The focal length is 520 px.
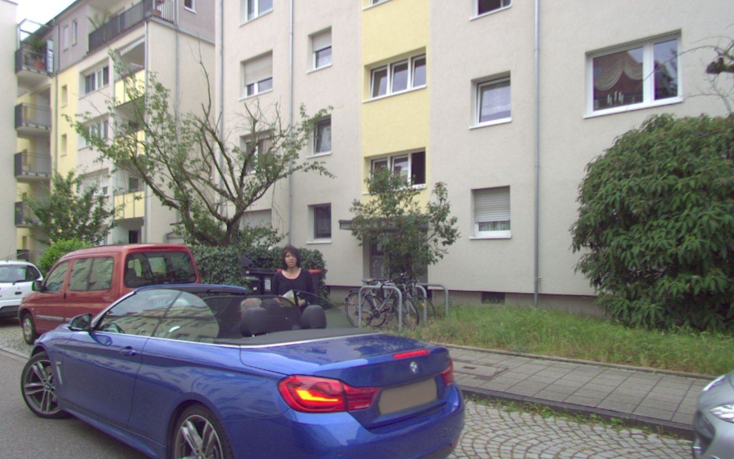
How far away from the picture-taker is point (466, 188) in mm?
13665

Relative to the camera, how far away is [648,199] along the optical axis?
8.33 meters

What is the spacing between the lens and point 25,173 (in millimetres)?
28100

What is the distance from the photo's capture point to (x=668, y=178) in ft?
27.2

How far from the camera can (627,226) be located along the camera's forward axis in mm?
10578

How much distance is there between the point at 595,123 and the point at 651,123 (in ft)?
3.46

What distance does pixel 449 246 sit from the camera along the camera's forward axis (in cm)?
1387

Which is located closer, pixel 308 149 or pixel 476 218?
pixel 476 218

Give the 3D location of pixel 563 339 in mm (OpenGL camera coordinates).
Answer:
(2805, -1533, -7709)

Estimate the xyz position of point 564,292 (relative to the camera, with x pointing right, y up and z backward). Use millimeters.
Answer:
(4421, -1388, -12195)

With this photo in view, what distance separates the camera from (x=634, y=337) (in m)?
7.24

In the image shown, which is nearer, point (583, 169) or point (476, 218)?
point (583, 169)

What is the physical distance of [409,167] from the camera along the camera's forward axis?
1501cm

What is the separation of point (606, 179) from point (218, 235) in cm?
1071

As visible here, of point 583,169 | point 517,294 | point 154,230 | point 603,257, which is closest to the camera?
point 603,257

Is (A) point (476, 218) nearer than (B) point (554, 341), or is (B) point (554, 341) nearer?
(B) point (554, 341)

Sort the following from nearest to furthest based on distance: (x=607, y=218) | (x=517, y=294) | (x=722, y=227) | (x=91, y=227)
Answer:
(x=722, y=227) < (x=607, y=218) < (x=517, y=294) < (x=91, y=227)

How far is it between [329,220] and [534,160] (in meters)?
6.64

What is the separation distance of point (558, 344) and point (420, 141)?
8.06m

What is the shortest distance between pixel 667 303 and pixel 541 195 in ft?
15.8

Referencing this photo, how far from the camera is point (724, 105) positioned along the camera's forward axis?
10725 mm

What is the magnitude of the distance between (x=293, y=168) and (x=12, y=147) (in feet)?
71.0

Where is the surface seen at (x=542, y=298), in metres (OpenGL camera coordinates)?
(4.08, -1.59, -12.61)
